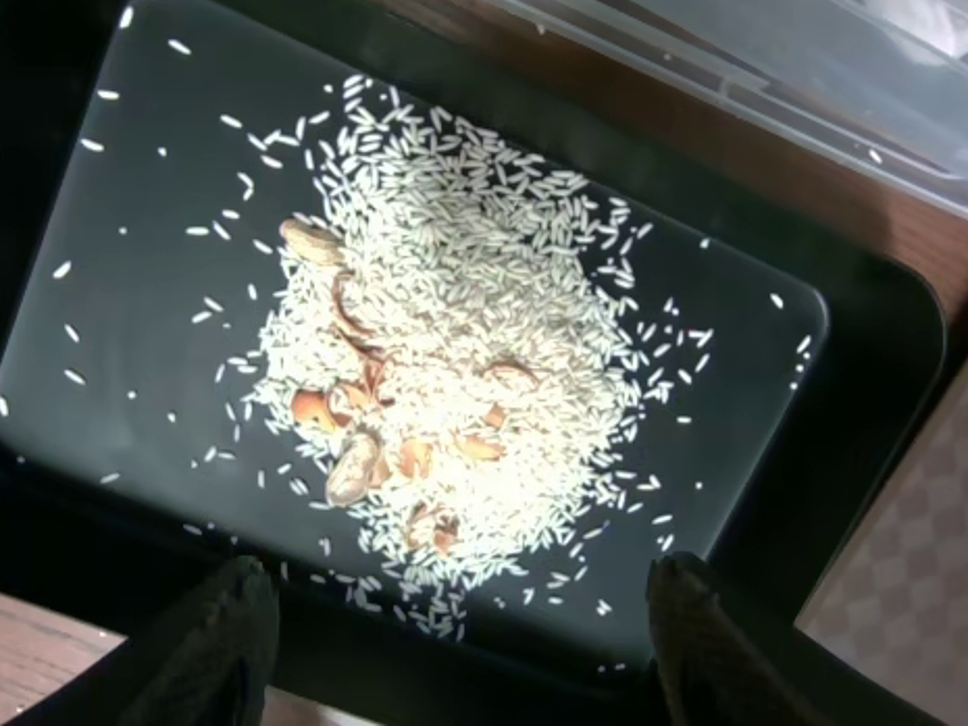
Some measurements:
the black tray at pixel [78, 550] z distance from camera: 214 mm.
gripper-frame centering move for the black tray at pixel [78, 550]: Left by 120 mm / down by 79 mm.
